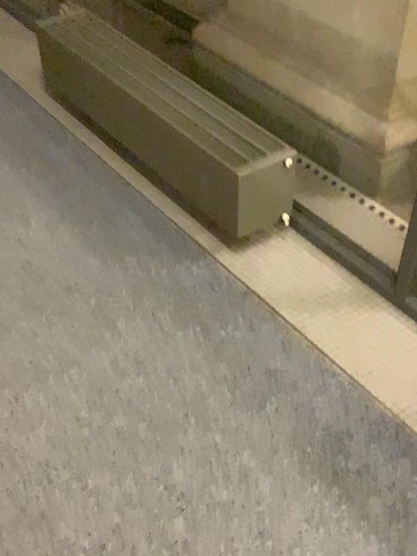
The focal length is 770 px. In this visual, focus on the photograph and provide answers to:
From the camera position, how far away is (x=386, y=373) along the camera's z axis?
1844mm

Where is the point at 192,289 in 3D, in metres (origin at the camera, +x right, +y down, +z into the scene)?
(-0.04, 0.03, 2.07)

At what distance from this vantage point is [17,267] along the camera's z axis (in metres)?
2.14

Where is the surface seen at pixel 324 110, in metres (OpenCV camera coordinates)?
(0.37, -0.53, 2.52)

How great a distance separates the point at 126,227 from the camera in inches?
89.7

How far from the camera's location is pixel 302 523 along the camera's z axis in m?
1.52

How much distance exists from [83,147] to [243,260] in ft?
2.75

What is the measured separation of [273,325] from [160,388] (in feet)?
1.15

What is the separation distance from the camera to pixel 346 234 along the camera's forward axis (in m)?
2.25

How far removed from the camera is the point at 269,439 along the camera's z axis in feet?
5.52

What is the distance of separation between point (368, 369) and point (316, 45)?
1155 millimetres

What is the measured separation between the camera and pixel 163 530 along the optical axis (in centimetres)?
150

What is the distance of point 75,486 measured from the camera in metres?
1.58

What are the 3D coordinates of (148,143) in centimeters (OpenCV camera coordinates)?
(-18, -41, 241)

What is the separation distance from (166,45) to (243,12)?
0.67m

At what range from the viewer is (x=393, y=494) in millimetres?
1567
